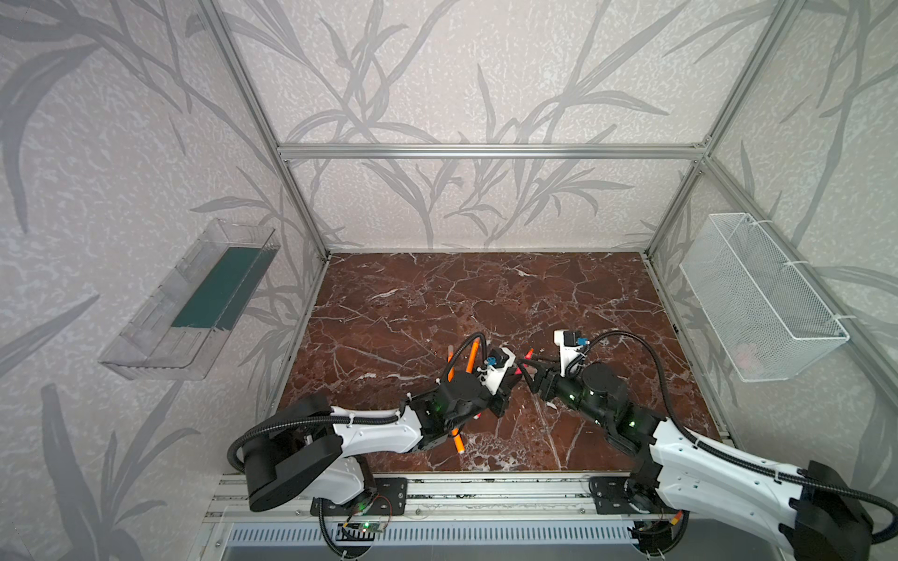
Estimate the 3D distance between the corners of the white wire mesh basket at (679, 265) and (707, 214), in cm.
16.6
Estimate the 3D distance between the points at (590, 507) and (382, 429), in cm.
51.4
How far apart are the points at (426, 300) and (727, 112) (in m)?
0.963
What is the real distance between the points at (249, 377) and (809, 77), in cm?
143.5
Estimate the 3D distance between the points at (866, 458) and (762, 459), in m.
0.318
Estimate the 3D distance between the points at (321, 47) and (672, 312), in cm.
123.3
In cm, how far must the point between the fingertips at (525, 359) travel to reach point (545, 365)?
8.8
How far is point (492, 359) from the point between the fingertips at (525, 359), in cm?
13.8
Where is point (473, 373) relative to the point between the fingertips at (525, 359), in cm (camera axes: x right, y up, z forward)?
-11.7, -0.1, -11.5
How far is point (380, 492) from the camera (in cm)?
75.1
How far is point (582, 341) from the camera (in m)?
0.678
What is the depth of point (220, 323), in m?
0.604
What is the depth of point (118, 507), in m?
0.556
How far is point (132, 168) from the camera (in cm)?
57.9
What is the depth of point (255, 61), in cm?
80.5
